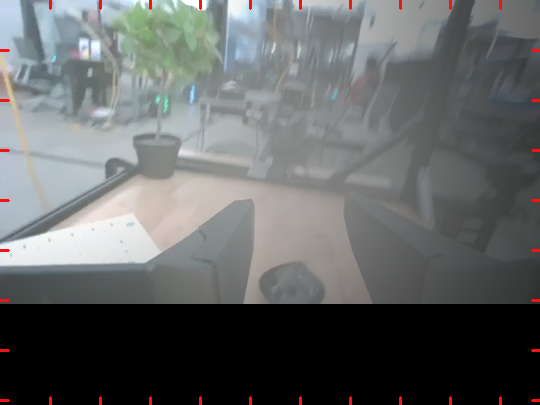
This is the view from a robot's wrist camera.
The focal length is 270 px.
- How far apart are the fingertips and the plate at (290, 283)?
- 31.0 cm
